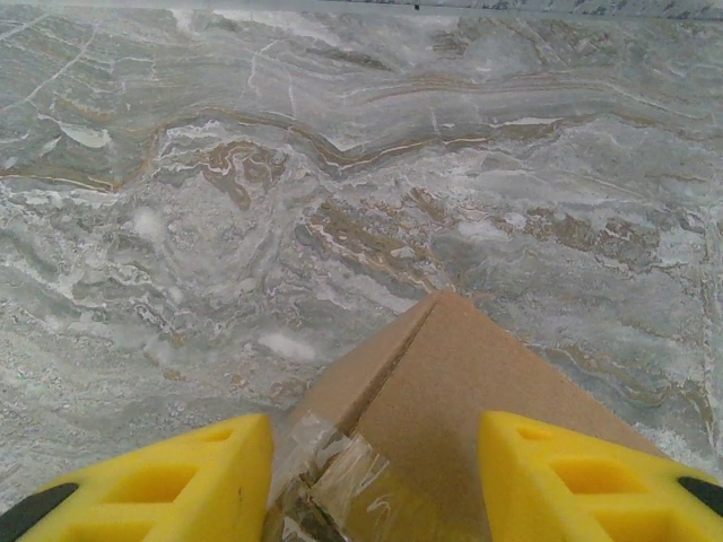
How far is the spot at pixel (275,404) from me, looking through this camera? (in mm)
248 millimetres.
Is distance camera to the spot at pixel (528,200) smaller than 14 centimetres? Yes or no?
no
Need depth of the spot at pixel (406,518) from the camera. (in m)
The depth is 0.100 metres.
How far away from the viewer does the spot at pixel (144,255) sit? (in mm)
256 millimetres, roughly.
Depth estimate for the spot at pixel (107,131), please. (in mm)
Looks like 274 millimetres.
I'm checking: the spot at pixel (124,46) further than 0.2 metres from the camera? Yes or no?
yes
